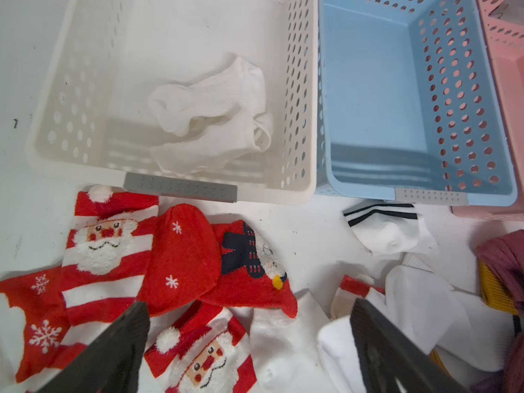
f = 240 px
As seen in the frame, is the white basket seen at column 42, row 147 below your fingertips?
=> no
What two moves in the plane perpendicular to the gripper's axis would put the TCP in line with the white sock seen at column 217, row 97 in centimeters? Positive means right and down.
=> -3.5, -4.8
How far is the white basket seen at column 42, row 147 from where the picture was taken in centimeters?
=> 16.4
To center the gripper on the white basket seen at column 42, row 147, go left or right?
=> left
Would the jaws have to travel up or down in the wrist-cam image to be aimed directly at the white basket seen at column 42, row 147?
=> up
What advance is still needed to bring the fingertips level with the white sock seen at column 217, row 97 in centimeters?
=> 19.0
